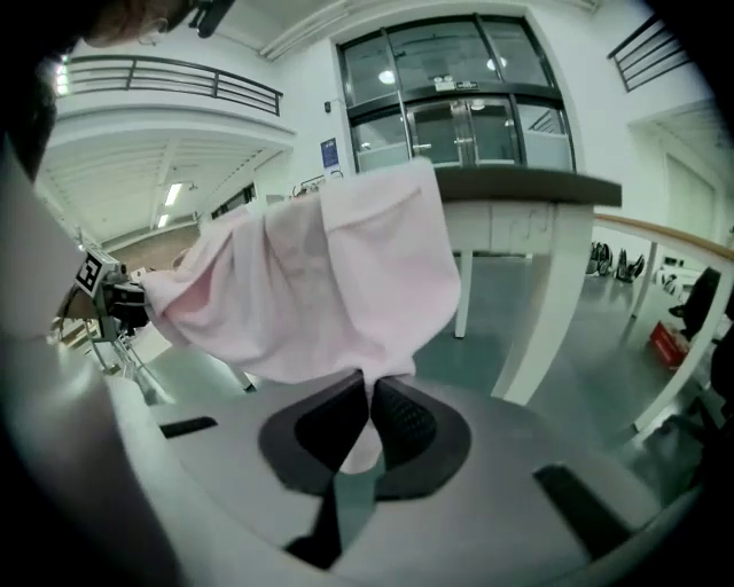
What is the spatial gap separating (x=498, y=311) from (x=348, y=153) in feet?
9.656

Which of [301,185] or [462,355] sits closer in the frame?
[462,355]

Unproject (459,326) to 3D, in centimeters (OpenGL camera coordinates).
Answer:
(52.0, -22.8, -92.7)

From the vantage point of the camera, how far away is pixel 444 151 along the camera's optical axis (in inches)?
80.23

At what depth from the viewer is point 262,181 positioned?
310.1 centimetres

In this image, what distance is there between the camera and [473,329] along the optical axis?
1.004m

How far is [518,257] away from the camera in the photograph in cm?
217.6

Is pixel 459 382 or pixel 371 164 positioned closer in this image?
pixel 459 382

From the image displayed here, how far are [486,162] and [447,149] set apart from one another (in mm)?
592

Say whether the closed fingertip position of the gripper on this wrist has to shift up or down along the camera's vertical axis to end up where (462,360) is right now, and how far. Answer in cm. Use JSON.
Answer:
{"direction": "down", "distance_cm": 33.1}

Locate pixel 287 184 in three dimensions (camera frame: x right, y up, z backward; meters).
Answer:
(-1.608, 2.007, -2.891)

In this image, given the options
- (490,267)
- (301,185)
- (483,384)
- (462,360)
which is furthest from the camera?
(301,185)

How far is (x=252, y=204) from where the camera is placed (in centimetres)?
284.3

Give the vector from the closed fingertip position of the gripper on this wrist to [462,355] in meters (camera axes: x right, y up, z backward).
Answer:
(0.505, -0.318, -0.720)

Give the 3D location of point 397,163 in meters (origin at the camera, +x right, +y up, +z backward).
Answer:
(0.438, 1.969, -2.394)

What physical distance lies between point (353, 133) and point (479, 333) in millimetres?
3405

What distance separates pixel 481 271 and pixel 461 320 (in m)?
1.351

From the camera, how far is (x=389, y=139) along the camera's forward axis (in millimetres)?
2268

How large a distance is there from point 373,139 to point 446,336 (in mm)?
3109

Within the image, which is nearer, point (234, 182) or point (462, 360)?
point (462, 360)

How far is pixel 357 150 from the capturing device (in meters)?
2.516

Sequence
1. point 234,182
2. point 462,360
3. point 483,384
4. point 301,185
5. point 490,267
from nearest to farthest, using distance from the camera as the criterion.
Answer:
point 483,384 → point 462,360 → point 490,267 → point 301,185 → point 234,182

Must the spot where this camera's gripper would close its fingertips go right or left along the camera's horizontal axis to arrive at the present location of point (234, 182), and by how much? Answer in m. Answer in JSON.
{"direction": "left", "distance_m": 3.543}

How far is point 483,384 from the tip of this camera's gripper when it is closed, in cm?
84.4

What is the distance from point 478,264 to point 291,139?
3801 mm

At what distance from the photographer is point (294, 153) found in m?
2.565

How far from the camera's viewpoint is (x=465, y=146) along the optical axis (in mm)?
1883
